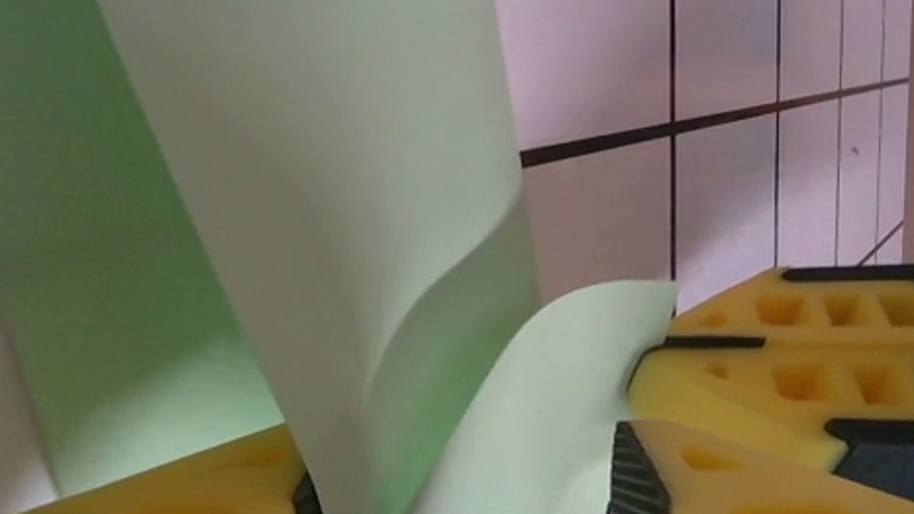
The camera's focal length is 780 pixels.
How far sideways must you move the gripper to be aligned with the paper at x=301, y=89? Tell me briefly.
Approximately 1.1 inches left.

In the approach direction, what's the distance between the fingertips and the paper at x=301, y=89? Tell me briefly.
About 1.8 inches.

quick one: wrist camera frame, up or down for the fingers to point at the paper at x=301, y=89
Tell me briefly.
Shift up.

